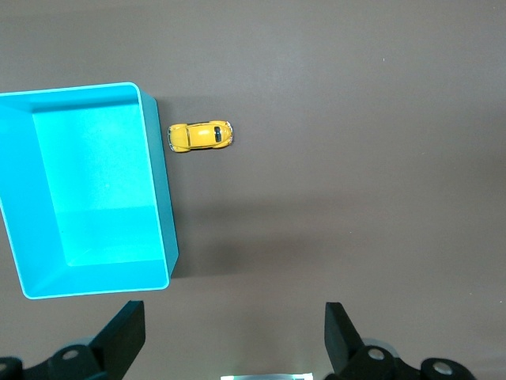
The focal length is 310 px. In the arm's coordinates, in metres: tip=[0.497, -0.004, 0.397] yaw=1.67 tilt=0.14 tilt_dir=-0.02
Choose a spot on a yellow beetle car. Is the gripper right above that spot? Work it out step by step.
Yellow beetle car: pixel (215, 134)
Where the gripper would land: (253, 177)
Gap right in the image ≈ -0.060 m
Gap up in the image ≈ 0.079 m
Image right, in the arm's axes = (cos(yaw), sin(yaw)) = (cos(1.67), sin(1.67)) = (-0.099, 0.995)
Image up, in the arm's axes = (-sin(yaw), cos(yaw)) = (-0.995, -0.099)
Move = gap right × image right + gap up × image up = -0.060 × (-0.099, 0.995) + 0.079 × (-0.995, -0.099) = (-0.073, -0.068) m
Goal = tip + move = (0.497, -0.004) + (-0.073, -0.068) = (0.424, -0.072) m
Distance to move = √((-0.073)² + (-0.068)²) = 0.100 m
Lined up (within 0.02 m)? 0.100 ≥ 0.02, so no
